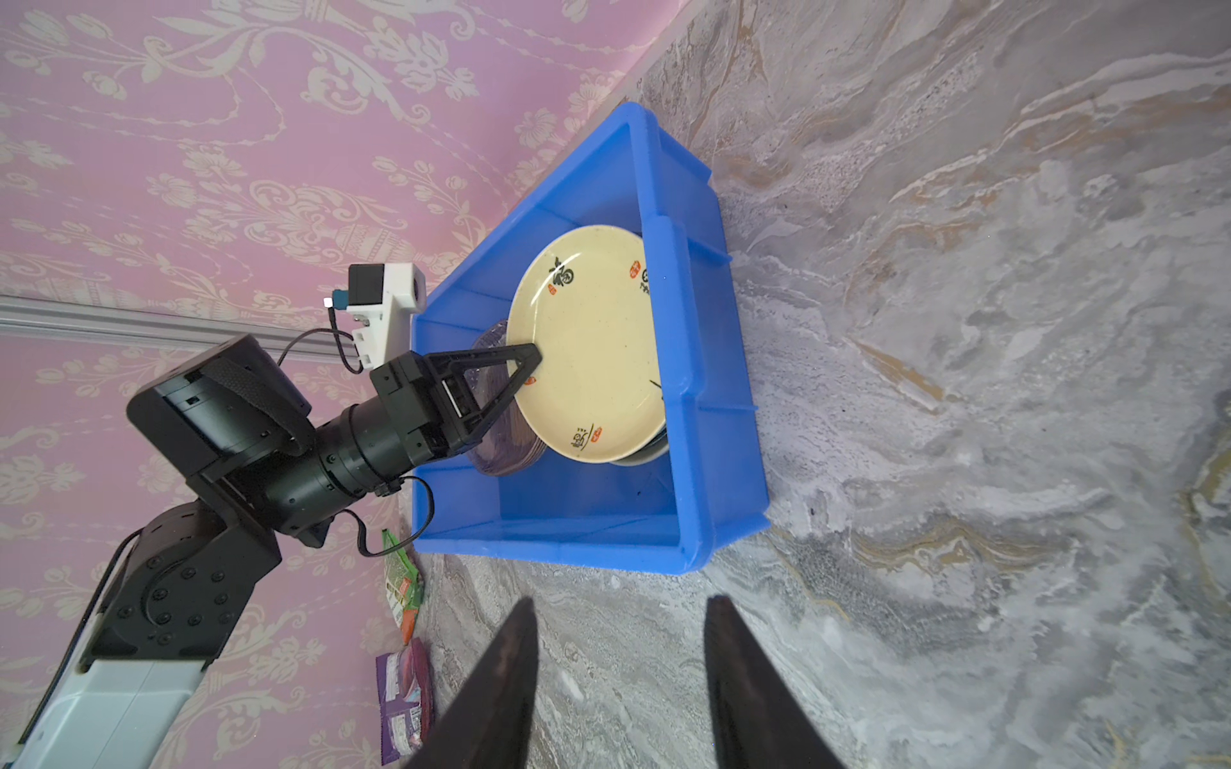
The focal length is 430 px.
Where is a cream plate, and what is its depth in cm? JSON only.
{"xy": [592, 393], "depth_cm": 31.8}
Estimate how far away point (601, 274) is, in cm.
31.0
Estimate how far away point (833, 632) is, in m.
0.24
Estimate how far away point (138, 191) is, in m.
0.46
